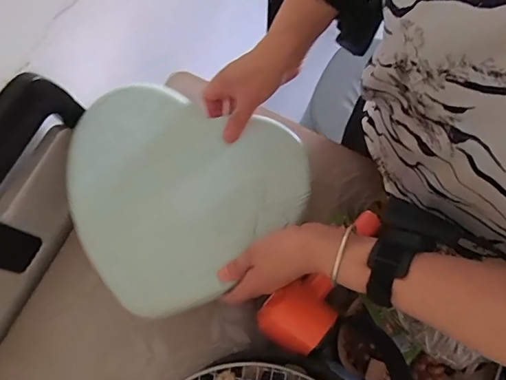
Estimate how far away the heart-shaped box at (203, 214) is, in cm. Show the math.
Edges: (67, 191), (310, 191)
Real size ≈ 27.5 cm
Size in pixels = 310 - 67 = 243 px
Focal length ≈ 440 px
Depth = focal length × real size / size in pixels = 440 × 27.5 / 243 = 49.8 cm
